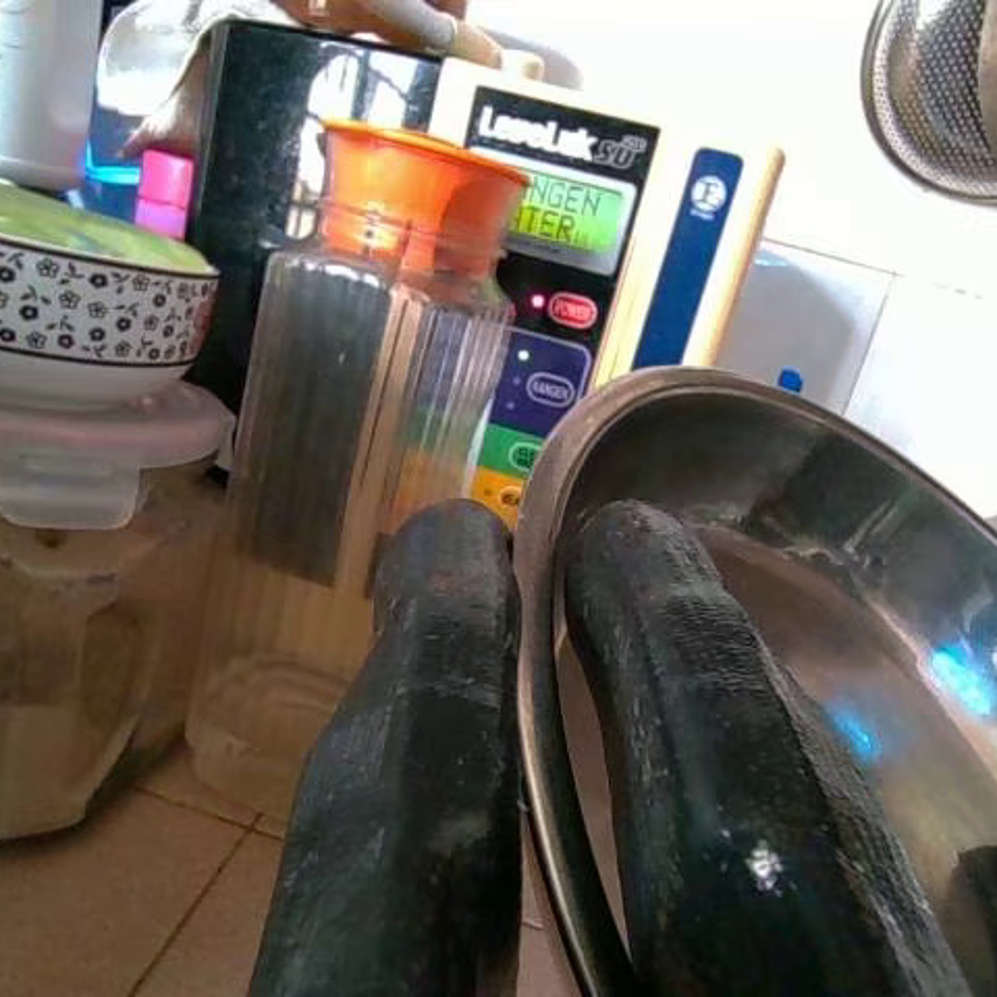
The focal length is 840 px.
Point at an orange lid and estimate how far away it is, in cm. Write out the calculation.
Position in the image: (445, 198)
Edges: (330, 178), (505, 223)
Apparent size = √((505 − 330)² + (223 − 178)²) = 181 px
True size ≈ 5.9 cm
Distance = focal length × true size / apparent size = 840 × 5.9 / 181 = 27.4 cm
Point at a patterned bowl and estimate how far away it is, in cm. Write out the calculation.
Position in the image: (23, 320)
Edges: (0, 397), (34, 240)
Apparent size = √((34 − 0)² + (397 − 240)²) = 161 px
True size ≈ 4.5 cm
Distance = focal length × true size / apparent size = 840 × 4.5 / 161 = 23.5 cm
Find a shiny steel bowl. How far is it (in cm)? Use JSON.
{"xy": [989, 717], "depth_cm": 19.6}
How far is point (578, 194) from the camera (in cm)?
31.8
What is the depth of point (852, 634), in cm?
19.8
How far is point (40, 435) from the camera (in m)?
0.233
